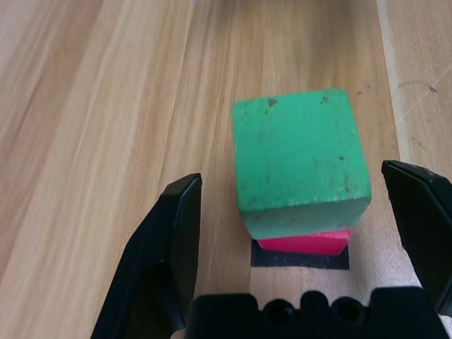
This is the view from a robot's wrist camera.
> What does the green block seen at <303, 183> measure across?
about 40 mm
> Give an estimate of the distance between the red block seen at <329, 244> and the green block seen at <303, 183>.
about 53 mm
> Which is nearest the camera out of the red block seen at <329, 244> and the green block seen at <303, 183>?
the green block
